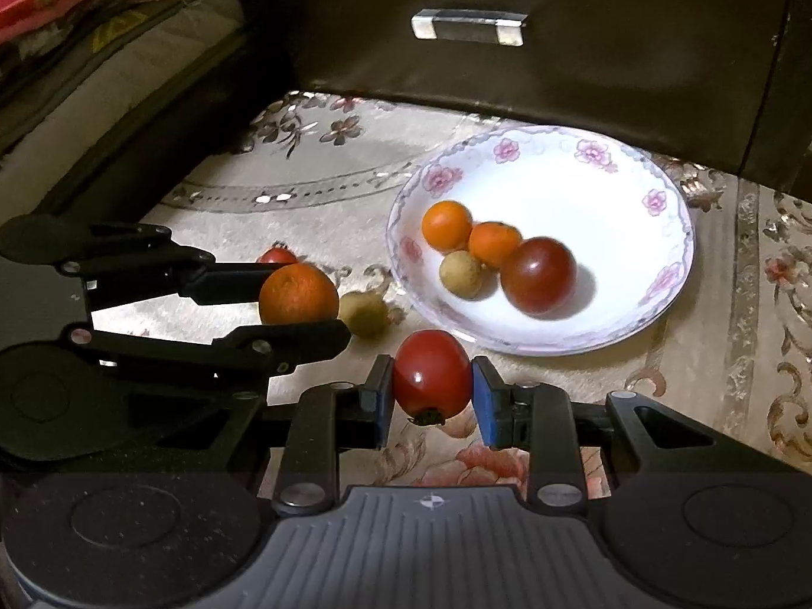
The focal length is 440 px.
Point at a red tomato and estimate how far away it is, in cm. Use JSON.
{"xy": [433, 381], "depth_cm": 12.5}
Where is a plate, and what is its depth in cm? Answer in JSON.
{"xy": [590, 192], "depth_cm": 28.1}
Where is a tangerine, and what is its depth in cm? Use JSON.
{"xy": [299, 293], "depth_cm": 16.4}
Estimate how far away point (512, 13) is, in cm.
27.9
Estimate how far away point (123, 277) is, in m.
0.133
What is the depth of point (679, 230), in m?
0.222
